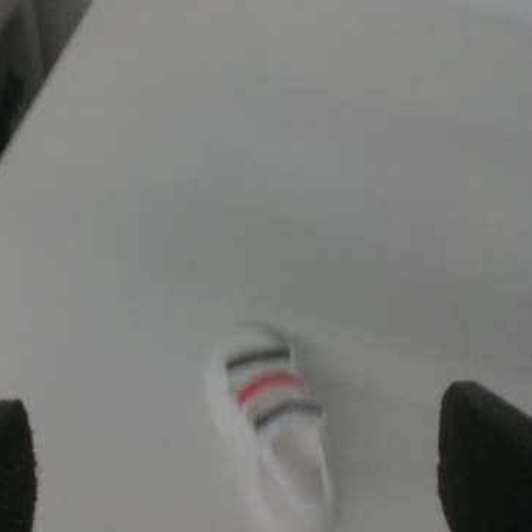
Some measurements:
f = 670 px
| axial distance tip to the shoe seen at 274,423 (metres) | 0.191 |
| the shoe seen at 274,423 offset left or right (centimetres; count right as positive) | +2.3 |
